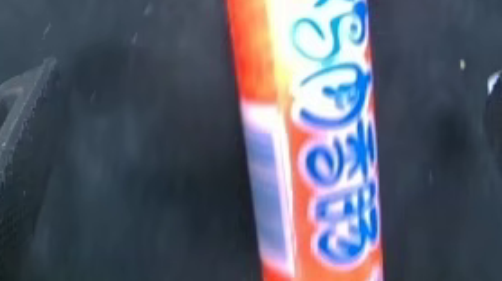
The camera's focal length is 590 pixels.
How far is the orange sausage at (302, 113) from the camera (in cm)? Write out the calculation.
Real size: about 2.8 cm
Opposite edges: (242, 120), (375, 106)
Apparent size = sqrt((375 - 242)^2 + (120 - 106)^2) = 134 px
Depth = focal length * real size / apparent size = 590 * 2.8 / 134 = 12.3 cm
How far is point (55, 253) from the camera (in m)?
0.148
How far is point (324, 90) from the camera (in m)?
0.116
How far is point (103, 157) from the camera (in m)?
0.142
